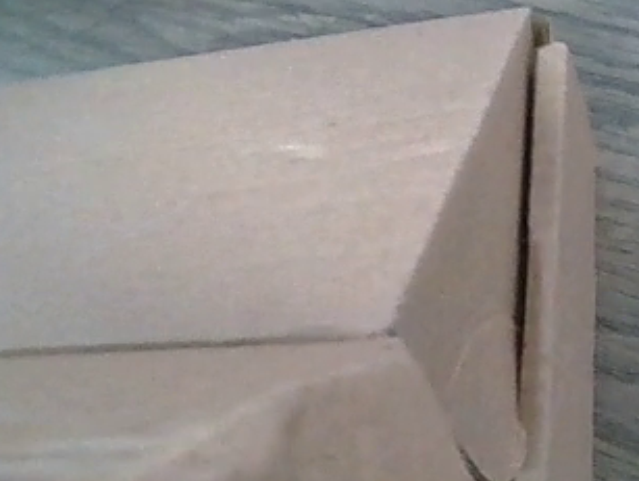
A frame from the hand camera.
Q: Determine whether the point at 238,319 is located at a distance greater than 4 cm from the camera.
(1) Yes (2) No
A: 1
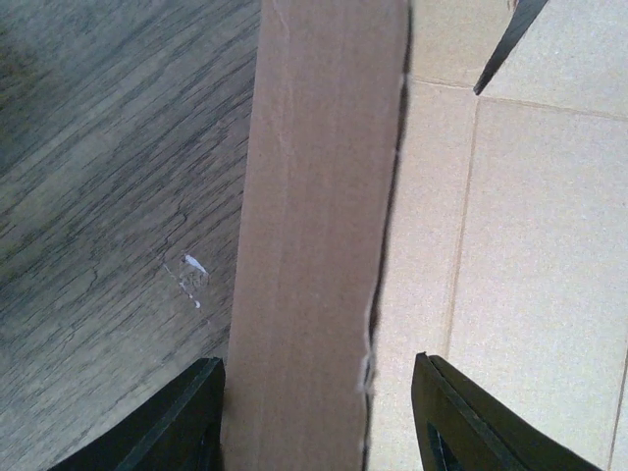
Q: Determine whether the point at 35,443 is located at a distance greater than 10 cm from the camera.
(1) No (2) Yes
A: 2
